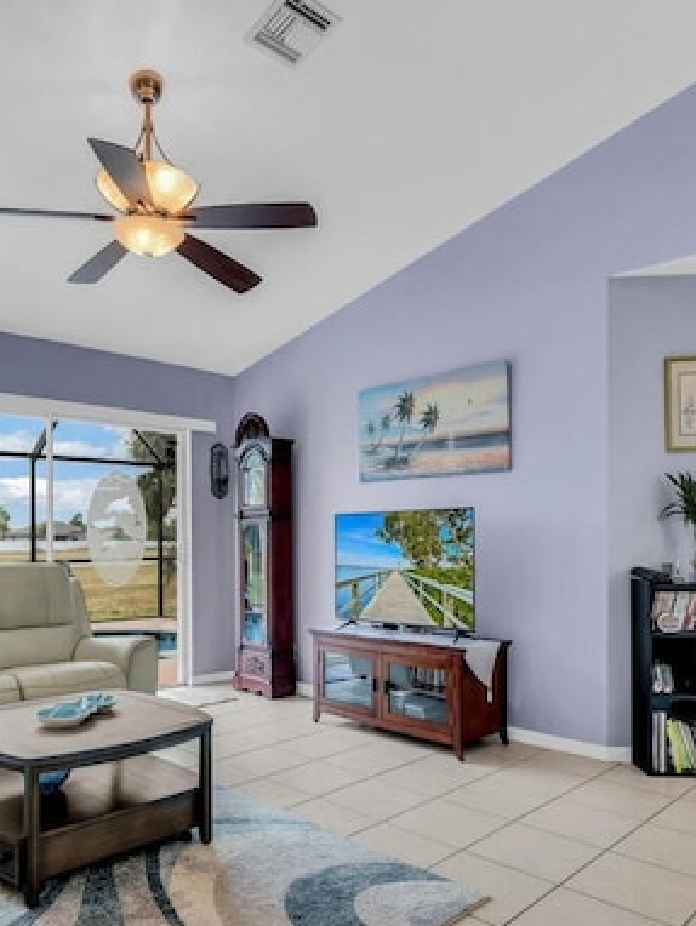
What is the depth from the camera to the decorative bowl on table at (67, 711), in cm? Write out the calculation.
Opposite edges: (37, 720), (90, 709)
True size parallel to the image plane ≈ 20.7 cm
Size in pixels = sqrt((90 - 37)^2 + (720 - 709)^2) = 54 px
Focal length ≈ 730 px
Distance = focal length * true size / size in pixels = 730 * 20.7 / 54 = 279.8 cm
